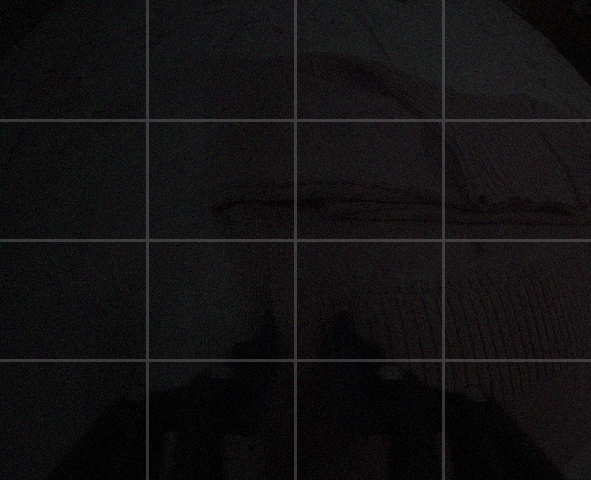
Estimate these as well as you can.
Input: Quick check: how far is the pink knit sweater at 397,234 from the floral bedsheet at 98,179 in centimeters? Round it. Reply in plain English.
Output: 20 centimetres
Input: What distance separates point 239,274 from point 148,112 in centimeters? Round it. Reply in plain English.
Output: Roughly 16 centimetres.
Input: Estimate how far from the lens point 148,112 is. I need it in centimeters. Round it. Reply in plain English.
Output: Its depth is about 19 centimetres.
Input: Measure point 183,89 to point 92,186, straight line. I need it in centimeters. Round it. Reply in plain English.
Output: It's about 11 centimetres.
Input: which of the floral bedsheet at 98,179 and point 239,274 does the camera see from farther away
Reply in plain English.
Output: I'd go with the floral bedsheet at 98,179.
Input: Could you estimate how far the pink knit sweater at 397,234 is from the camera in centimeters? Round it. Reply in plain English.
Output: 16 centimetres or so.
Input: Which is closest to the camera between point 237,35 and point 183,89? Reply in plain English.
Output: The nearer one is point 183,89.
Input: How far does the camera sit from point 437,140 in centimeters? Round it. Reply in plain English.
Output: It's 19 centimetres away.
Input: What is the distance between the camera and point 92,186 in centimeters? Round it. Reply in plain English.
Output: About 16 centimetres from the camera.
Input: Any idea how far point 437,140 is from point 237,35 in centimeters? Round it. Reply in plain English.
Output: Somewhere around 24 centimetres.
